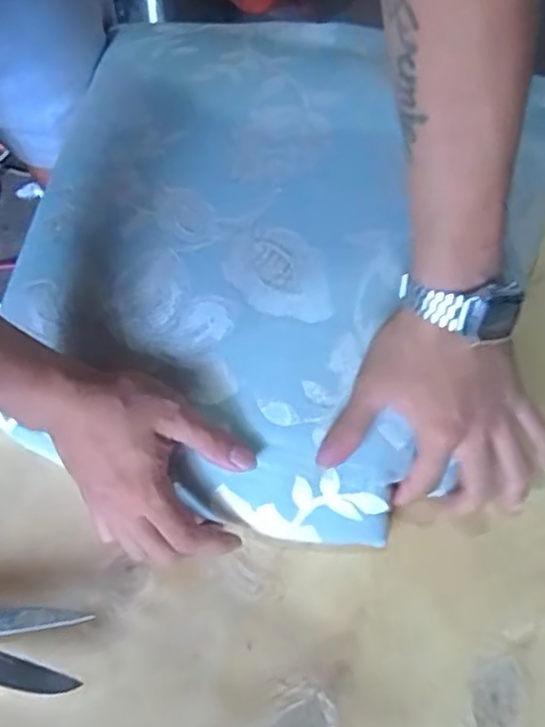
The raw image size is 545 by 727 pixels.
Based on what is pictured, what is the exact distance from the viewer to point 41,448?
0.464 meters

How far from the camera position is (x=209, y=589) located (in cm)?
42.8

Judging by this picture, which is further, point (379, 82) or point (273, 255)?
point (379, 82)

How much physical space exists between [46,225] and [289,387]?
9.32 inches

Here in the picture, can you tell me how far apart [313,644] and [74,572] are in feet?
0.516

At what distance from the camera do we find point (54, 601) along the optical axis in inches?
16.94

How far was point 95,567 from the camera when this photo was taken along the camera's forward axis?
1.438ft

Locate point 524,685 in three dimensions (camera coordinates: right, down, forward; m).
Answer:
(0.145, 0.185, 0.404)

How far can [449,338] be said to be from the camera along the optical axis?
1.244 feet

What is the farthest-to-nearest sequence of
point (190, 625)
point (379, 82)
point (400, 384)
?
point (379, 82) > point (190, 625) > point (400, 384)

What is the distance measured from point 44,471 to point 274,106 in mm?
321

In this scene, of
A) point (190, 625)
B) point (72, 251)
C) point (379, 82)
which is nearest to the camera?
point (190, 625)

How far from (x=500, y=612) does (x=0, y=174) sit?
1258mm

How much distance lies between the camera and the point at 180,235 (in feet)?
1.497

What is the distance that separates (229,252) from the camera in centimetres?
44.4

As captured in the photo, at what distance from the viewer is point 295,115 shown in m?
0.499

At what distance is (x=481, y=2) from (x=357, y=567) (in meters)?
0.326

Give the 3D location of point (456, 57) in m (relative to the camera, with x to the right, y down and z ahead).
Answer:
(0.086, -0.144, 0.307)

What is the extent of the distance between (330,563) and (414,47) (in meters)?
0.307

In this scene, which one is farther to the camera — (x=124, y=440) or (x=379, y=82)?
(x=379, y=82)

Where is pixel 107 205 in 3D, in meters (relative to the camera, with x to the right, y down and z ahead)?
(-0.121, -0.116, 0.480)

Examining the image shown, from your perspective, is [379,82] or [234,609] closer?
[234,609]

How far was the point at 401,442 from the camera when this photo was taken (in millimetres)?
412
